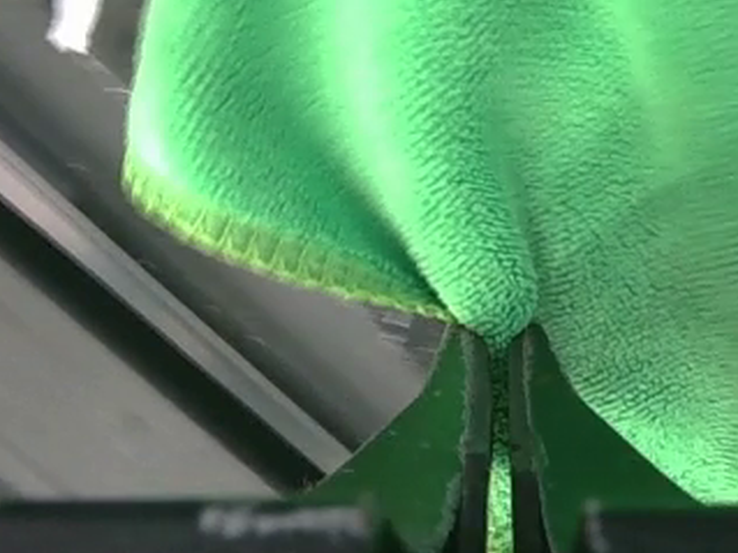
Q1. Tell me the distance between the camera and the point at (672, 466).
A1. 14.1 centimetres

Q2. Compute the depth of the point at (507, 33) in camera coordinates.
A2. 11.8 centimetres

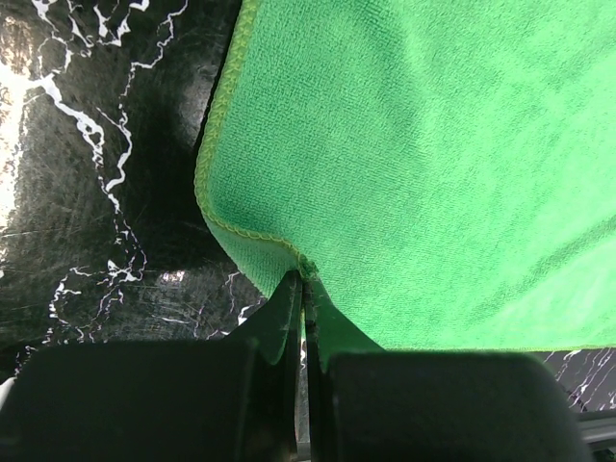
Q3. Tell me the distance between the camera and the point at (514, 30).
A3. 16.1 centimetres

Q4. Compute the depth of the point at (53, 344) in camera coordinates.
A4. 13.8 centimetres

